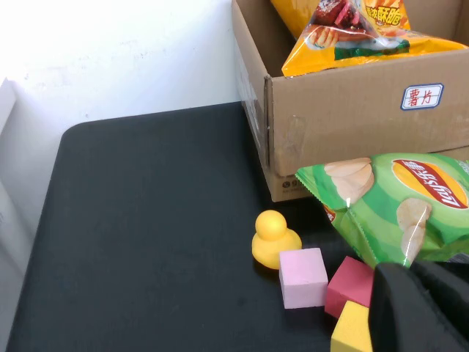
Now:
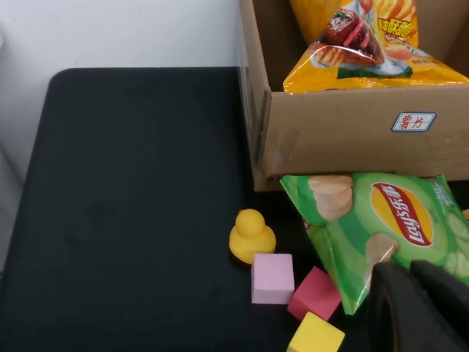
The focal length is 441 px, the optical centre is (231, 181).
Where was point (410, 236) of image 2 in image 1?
[443, 200]
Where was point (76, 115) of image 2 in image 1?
[88, 159]
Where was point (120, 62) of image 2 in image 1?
[128, 110]
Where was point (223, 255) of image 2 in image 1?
[247, 266]
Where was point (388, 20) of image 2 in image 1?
[376, 9]
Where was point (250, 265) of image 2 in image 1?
[277, 270]
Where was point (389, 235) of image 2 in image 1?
[420, 199]
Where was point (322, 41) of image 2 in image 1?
[313, 23]
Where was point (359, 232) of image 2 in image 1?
[386, 203]
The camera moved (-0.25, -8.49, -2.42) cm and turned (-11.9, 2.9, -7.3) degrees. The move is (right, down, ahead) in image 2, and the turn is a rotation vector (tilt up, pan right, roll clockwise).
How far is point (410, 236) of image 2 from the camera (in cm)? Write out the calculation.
Match in image 1: (443, 200)
Lens distortion: small
Corrected for the turn = (443, 200) rotated by (11.9, -2.9, 7.3) degrees = (419, 134)
Parallax in y = 134 - 236 = -102 px
Pixels from centre = 134 - 181 = -47 px
Depth = (focal length * move down - pixels from centre * move ahead) / parallax = (441 * (-8.49) - (-47) * (-2.42)) / (-102) = (-3744.09 - 113.74) / (-102) = -3857.83 / (-102) = 37.8 cm
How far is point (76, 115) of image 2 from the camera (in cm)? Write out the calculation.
Match in image 1: (88, 159)
Lens distortion: small
Corrected for the turn = (88, 159) rotated by (11.9, -2.9, 7.3) degrees = (67, 43)
Parallax in y = 43 - 115 = -72 px
Pixels from centre = 43 - 181 = -138 px
Depth = (focal length * move down - pixels from centre * move ahead) / parallax = (441 * (-8.49) - (-138) * (-2.42)) / (-72) = (-3744.09 - 333.96) / (-72) = -4078.05 / (-72) = 56.6 cm
